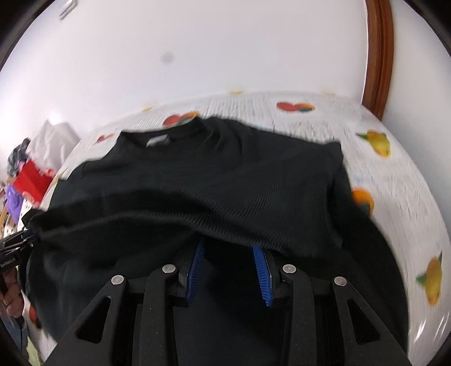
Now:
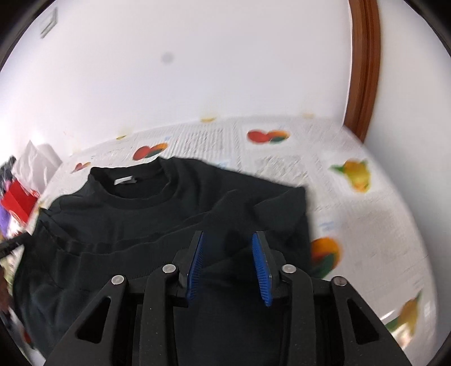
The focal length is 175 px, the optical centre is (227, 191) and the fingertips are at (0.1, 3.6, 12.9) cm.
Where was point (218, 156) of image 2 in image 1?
[252, 120]
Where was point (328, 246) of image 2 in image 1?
[362, 195]
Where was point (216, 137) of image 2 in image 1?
[247, 106]
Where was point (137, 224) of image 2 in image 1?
[176, 175]
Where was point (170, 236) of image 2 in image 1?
[212, 186]
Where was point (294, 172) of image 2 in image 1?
[324, 135]
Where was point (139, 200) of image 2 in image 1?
[176, 155]
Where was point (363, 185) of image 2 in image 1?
[384, 151]
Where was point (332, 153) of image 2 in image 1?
[354, 123]
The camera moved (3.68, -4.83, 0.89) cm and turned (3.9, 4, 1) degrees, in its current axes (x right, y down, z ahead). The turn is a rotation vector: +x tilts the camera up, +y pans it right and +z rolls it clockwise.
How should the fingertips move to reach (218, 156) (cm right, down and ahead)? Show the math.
Match in image 1: (252, 120)
Lens distortion: too large to triangulate
Depth by eye ≈ 29.9 cm
Right of the camera ≈ -1.6 cm
Down from the camera ≈ -6.2 cm
Offset = (right, down, depth) - fingertips = (-1.6, -6.2, 29.9) - (0.1, 3.6, 12.9) = (-1.7, -9.8, 17.0) cm
Would the fingertips close on that exact spot? no
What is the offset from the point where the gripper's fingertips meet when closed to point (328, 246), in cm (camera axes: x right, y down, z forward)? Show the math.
Match in image 1: (362, 195)
Lens distortion: too large to triangulate
Depth by eye ≈ 16.8 cm
Right of the camera ≈ 11.5 cm
Down from the camera ≈ 6.2 cm
Offset = (right, down, depth) - fingertips = (11.5, 6.2, 16.8) - (0.1, 3.6, 12.9) = (11.4, 2.6, 3.9) cm
Would the fingertips close on that exact spot? no
